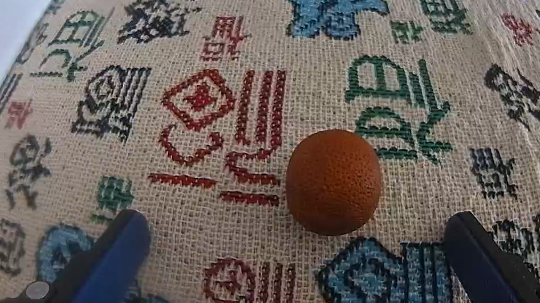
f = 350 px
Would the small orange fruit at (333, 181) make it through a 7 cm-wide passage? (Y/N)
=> Y
